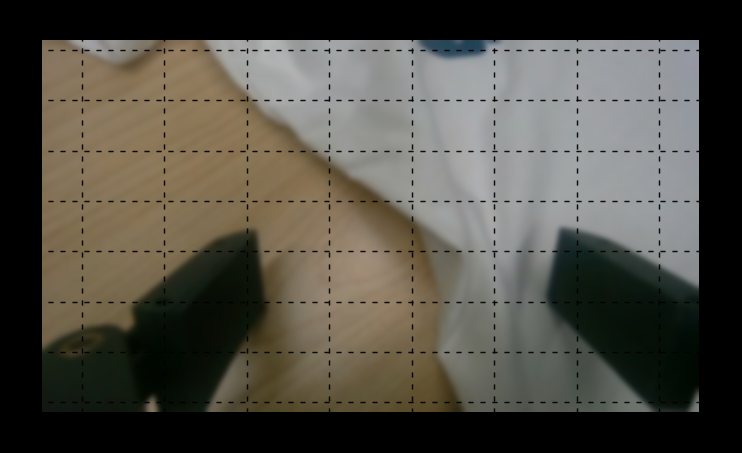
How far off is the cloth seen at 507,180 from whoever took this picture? 11.6cm
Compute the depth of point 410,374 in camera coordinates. 9.2cm
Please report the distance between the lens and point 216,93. 13.2cm
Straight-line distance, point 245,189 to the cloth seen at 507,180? 9.0cm
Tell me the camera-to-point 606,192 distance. 11.5cm
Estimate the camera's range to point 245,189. 11.5cm
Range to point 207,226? 10.9cm
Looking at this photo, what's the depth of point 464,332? 9.6cm
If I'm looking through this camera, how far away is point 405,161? 11.0cm
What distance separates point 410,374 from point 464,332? 1.9cm
